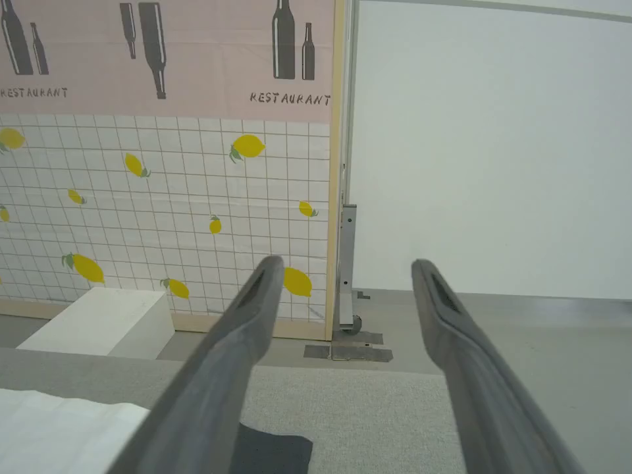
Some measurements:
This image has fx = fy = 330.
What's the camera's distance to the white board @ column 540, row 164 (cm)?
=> Around 88.0 centimeters.
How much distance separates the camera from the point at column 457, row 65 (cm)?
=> The depth is 80.9 centimeters.
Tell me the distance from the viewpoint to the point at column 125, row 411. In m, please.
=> Somewhere near 0.348 meters.
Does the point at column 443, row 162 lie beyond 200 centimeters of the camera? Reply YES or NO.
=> NO
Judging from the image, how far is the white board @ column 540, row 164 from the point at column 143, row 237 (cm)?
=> That's roughly 112.5 centimeters.
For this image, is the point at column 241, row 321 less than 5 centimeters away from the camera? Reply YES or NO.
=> NO
